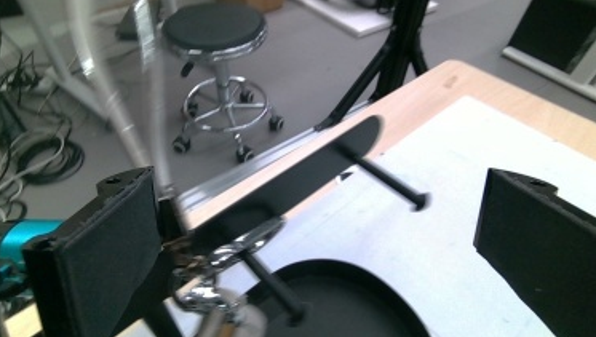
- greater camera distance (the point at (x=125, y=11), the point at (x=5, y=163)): The point at (x=125, y=11)
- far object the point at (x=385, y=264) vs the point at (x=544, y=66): The point at (x=544, y=66)
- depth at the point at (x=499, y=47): 1.95 metres
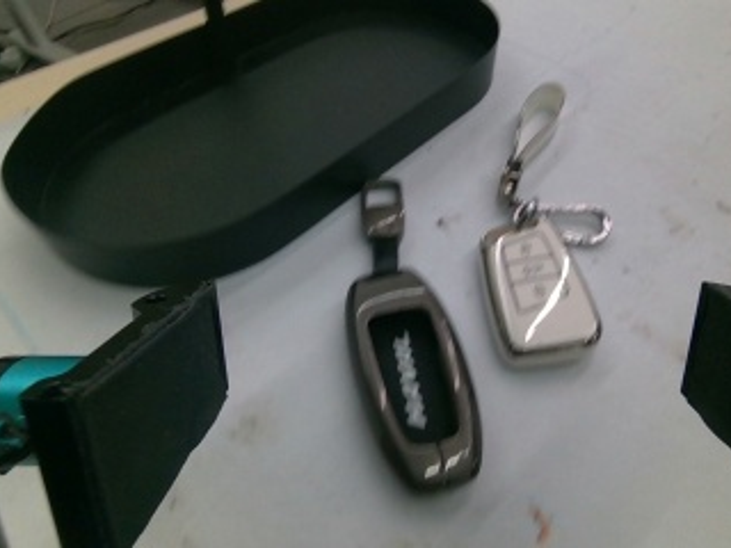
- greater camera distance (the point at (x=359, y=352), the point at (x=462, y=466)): The point at (x=359, y=352)
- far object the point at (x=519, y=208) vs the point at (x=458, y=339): The point at (x=519, y=208)
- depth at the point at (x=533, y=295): 0.19 metres
